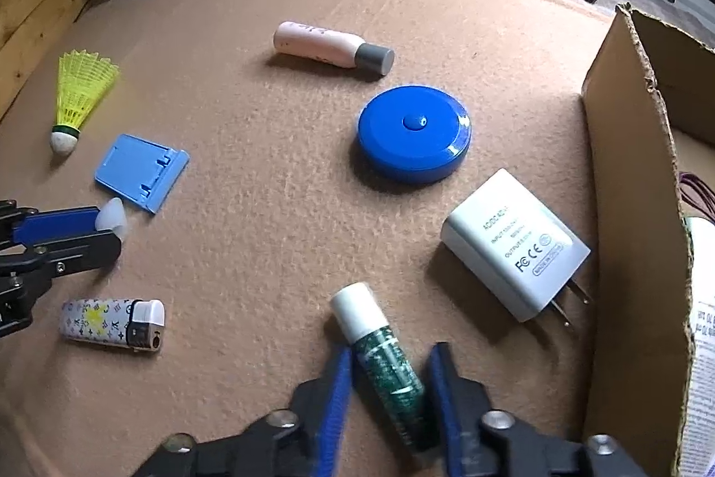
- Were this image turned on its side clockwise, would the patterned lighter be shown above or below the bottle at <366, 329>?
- above
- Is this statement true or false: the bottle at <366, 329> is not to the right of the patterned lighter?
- false
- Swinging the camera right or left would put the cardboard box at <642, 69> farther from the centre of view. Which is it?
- left
